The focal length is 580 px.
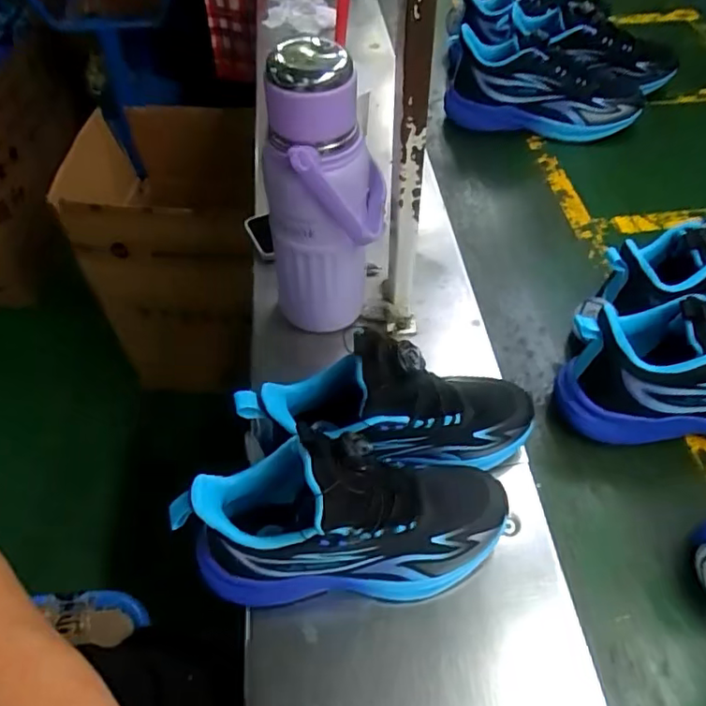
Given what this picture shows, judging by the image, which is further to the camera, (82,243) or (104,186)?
(104,186)

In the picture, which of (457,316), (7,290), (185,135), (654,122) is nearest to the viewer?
(457,316)

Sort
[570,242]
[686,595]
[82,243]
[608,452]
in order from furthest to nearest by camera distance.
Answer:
[82,243]
[570,242]
[608,452]
[686,595]

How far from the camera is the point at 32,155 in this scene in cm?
154.0

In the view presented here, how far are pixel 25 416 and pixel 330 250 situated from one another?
4.578ft

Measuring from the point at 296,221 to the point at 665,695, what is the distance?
44.6cm

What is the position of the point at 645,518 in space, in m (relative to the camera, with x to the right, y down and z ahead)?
(0.252, 0.142, 0.500)

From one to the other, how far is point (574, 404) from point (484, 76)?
21.95 inches

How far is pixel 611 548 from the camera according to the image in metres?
0.476

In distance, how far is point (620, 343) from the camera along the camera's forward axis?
1.532 feet

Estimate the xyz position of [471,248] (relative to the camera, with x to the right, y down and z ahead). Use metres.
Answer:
(0.147, -0.129, 0.720)

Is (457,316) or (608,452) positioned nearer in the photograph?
(608,452)

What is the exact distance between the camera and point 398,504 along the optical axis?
0.392 metres

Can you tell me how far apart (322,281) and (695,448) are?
0.374 m

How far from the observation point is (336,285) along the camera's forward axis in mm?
536

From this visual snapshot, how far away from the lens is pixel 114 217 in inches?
41.92

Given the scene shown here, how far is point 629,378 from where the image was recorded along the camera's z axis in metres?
0.474

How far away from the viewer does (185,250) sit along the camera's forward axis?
1.096 metres

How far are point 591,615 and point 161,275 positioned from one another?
97.0 centimetres

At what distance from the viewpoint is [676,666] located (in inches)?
16.62

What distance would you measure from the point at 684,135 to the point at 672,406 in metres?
0.732

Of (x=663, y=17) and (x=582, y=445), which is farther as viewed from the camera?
(x=663, y=17)

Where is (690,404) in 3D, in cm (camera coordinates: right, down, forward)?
(28.3, 4.4, 48.7)
